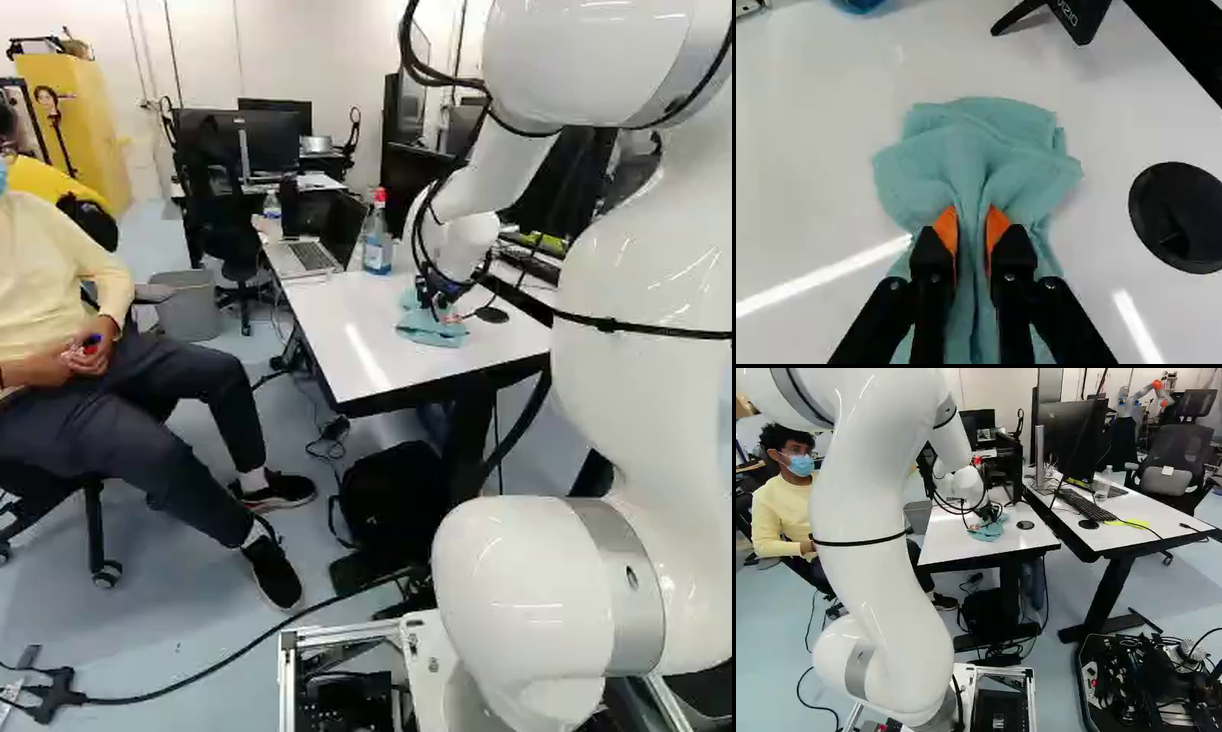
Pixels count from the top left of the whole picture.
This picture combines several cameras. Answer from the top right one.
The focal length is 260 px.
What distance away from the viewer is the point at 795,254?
20.2cm

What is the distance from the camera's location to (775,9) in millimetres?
289

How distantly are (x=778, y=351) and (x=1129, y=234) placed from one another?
0.895 ft

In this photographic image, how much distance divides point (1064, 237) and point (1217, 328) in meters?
0.119

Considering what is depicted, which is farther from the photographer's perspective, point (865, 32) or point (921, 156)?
point (865, 32)

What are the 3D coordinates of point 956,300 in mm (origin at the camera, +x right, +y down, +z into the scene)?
(-13, 68, 153)

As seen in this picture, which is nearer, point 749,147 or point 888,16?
point 749,147

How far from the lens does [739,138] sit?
234 mm

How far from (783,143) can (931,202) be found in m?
0.163

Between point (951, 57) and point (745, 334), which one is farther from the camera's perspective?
point (951, 57)

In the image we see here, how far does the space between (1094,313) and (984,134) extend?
0.150 m

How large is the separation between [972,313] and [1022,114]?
5.78 inches

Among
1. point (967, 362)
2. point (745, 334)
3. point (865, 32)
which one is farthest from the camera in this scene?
point (865, 32)

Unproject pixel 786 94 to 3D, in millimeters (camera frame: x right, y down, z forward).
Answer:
(-193, -88, 250)

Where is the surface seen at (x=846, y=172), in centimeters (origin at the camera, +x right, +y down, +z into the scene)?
(-11.6, -0.9, 22.5)

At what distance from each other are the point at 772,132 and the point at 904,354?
226 mm

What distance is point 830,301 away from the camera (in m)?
0.192

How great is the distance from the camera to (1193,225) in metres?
0.210

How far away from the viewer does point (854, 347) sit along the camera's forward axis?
3.79 inches

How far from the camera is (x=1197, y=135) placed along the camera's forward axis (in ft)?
0.773

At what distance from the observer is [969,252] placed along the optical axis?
15.8 centimetres

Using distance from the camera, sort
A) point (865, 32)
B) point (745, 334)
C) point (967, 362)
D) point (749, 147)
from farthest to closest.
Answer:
point (865, 32), point (749, 147), point (745, 334), point (967, 362)

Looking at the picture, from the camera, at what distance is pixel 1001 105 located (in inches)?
8.28
